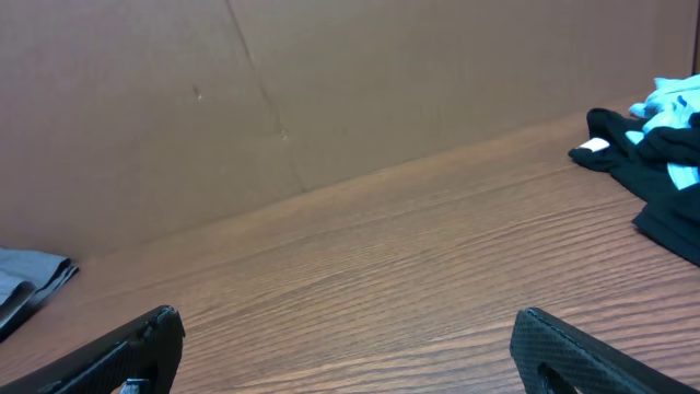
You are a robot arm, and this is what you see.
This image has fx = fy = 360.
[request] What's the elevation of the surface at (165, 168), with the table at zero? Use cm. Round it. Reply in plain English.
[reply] The surface at (165, 168) is 12 cm above the table.
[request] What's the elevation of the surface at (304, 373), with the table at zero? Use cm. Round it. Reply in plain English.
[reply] Relative to the table, the height of the surface at (304, 373) is 0 cm.
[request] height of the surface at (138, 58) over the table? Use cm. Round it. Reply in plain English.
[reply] Measured up from the table, the surface at (138, 58) is at 29 cm.
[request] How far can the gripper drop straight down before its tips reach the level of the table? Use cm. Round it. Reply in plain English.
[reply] To bring its tips level with the table, the hand must descend 18 cm.
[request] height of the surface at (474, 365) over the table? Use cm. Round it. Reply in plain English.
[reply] Relative to the table, the height of the surface at (474, 365) is 0 cm.
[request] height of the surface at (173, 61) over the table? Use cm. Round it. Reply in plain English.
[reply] Measured up from the table, the surface at (173, 61) is at 27 cm.
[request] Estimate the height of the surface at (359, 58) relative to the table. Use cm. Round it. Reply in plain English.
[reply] Measured up from the table, the surface at (359, 58) is at 19 cm.
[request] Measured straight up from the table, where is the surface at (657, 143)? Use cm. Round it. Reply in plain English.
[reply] Relative to the table, the height of the surface at (657, 143) is 3 cm.
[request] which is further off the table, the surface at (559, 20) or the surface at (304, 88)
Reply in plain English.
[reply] Of the surface at (559, 20) and the surface at (304, 88), the surface at (304, 88) is higher.
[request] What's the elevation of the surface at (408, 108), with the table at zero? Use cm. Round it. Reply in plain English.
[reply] The surface at (408, 108) is 9 cm above the table.
